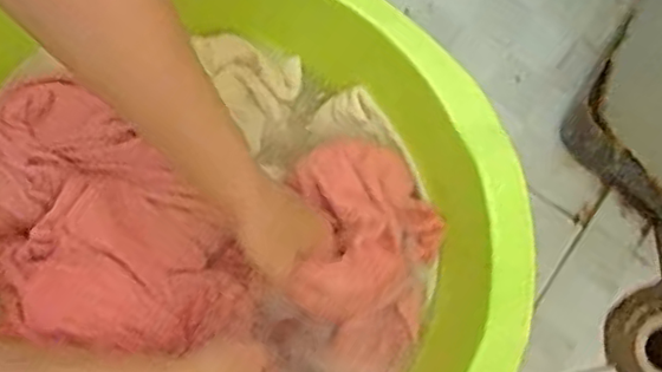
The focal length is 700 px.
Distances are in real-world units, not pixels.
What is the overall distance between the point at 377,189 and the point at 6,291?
270 mm

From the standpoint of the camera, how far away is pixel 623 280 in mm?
633

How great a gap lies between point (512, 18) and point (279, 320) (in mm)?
388

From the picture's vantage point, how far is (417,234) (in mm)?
538

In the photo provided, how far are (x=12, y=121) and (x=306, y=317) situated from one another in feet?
0.845

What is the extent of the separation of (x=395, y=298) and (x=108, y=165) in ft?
0.780

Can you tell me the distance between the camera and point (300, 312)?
547 mm

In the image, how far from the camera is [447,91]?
48.9cm

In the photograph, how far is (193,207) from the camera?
0.547 meters

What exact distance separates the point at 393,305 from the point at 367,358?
1.80 inches

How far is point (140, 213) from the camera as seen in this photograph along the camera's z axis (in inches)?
20.85

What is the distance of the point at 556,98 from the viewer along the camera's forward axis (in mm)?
691

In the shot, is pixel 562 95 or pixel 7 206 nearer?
pixel 7 206

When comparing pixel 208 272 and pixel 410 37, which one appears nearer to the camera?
pixel 410 37

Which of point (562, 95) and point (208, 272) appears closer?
point (208, 272)

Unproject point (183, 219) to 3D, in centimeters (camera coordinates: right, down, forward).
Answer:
(-11.4, 2.6, 54.4)

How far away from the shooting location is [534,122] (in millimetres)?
699

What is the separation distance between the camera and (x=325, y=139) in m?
0.551

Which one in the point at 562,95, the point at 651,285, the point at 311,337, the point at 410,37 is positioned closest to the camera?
the point at 410,37

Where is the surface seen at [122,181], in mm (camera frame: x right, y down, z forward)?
(-155, -3, 522)

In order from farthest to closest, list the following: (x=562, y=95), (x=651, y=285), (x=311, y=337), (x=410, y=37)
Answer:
(x=562, y=95)
(x=651, y=285)
(x=311, y=337)
(x=410, y=37)

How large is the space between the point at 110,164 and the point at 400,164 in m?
0.220

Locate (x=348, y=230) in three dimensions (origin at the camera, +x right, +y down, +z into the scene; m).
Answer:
(0.013, 0.035, 0.537)
